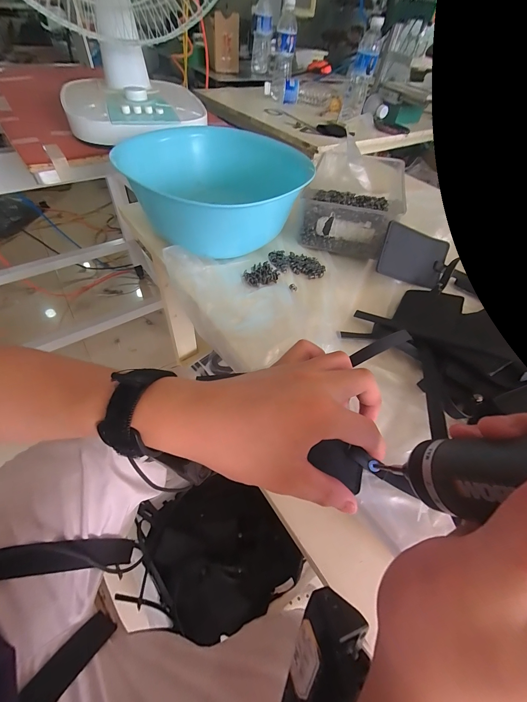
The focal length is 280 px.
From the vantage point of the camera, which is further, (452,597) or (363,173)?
(363,173)

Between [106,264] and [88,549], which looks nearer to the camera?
[88,549]

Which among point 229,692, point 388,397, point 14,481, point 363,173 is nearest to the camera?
point 388,397

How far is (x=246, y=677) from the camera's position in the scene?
320mm

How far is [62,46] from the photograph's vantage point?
1.501m

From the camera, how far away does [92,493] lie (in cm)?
38.6

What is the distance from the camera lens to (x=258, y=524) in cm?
64.7

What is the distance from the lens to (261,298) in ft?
1.066

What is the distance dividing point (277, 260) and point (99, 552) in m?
0.453

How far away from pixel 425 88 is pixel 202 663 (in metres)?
1.356

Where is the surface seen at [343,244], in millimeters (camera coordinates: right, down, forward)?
(108, -145, 379)

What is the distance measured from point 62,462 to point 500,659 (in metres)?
0.454

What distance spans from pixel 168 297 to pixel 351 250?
346 millimetres

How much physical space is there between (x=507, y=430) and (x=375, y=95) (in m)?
1.150

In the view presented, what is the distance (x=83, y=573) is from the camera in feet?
1.169

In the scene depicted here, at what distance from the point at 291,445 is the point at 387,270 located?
10.77 inches

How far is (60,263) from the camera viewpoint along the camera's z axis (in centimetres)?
114.6

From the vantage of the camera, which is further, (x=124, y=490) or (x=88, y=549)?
(x=124, y=490)

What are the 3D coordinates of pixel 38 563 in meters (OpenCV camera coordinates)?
(-0.252, 0.237, 0.324)

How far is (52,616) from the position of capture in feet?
1.020

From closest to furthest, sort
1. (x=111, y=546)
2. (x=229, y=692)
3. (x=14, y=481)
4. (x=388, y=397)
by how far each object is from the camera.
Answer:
(x=388, y=397)
(x=229, y=692)
(x=14, y=481)
(x=111, y=546)

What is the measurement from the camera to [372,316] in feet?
1.020

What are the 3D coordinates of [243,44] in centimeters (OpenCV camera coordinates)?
(-8.3, -130.1, 115.9)
